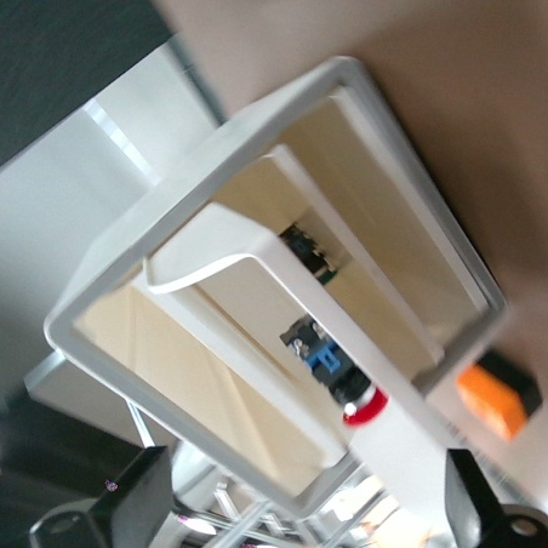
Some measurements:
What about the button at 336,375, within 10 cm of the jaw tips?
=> no
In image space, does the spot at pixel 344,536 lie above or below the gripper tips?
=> below
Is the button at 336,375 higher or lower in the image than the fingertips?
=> higher
